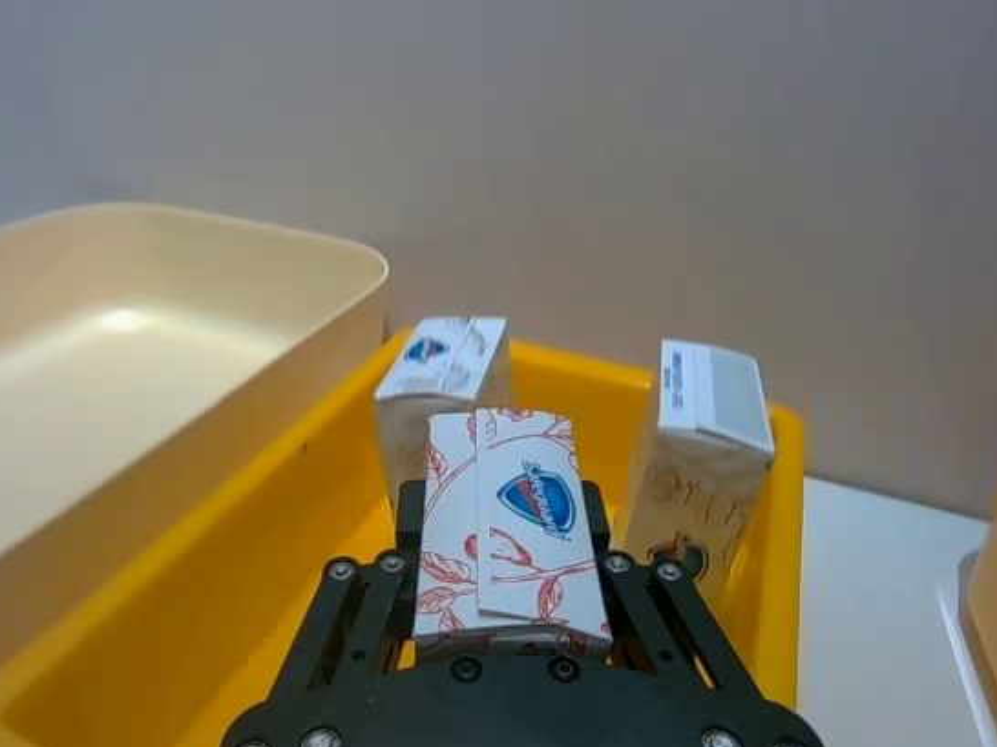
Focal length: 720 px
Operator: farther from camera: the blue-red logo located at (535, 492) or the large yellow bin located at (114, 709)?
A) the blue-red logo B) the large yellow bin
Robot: B
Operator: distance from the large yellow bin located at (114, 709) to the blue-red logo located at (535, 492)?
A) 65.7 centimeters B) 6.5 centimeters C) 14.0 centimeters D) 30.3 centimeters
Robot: C
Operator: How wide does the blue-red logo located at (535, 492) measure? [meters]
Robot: 0.015 meters
